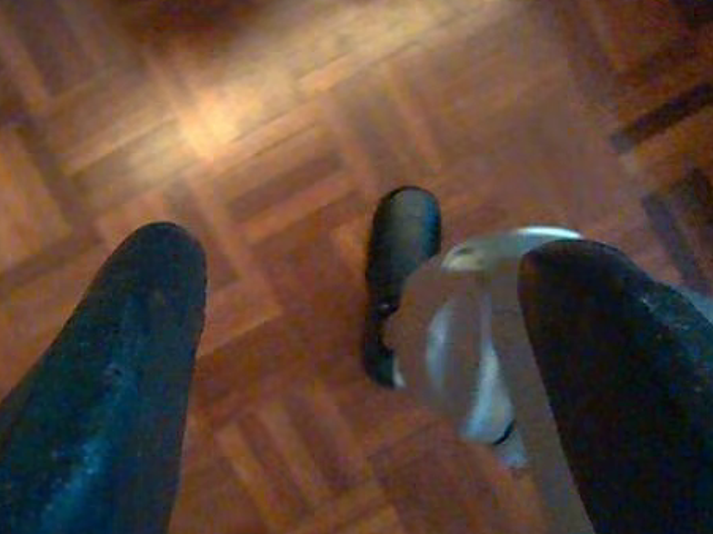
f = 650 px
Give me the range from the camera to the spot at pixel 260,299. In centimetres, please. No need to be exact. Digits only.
65
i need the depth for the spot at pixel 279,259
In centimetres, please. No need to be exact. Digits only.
65
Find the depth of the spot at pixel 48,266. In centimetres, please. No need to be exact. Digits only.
63
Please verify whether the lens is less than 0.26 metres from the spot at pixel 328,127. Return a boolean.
false
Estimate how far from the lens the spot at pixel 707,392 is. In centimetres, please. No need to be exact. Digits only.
7
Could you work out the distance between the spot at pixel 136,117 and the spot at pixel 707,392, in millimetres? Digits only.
632
